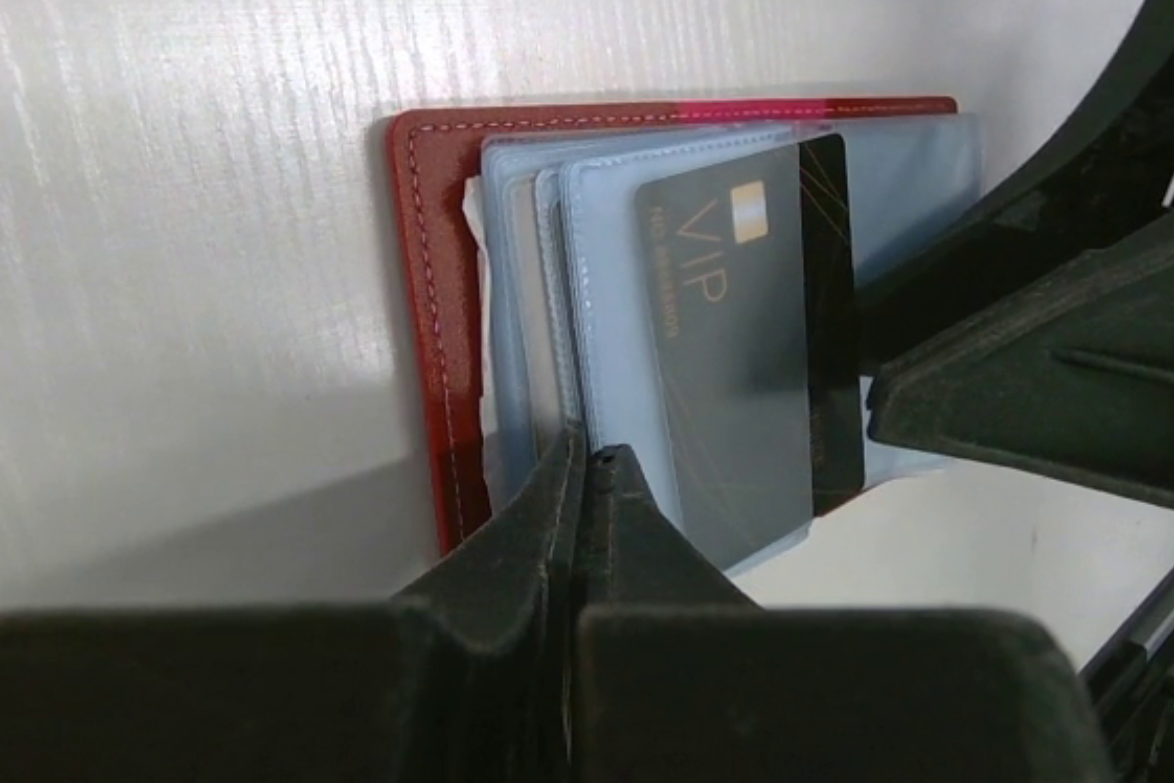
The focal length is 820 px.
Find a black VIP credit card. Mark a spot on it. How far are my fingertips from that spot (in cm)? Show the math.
Where the fingertips would meet: pixel (602, 463), depth ~ 14.9 cm
Black VIP credit card: pixel (746, 239), depth ~ 16.1 cm
Ahead = object depth - fingertip depth = 16.1 - 14.9 = 1.2 cm
Right of the fingertips ~ 2.8 cm
Down from the fingertips ~ -4.2 cm
Straight-line distance = sqrt(ahead**2 + right**2 + down**2) = sqrt(1.2**2 + 2.8**2 + (-4.2)**2) = 5.2 cm
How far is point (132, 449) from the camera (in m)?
0.12
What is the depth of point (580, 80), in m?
0.15
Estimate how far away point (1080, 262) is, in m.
0.15
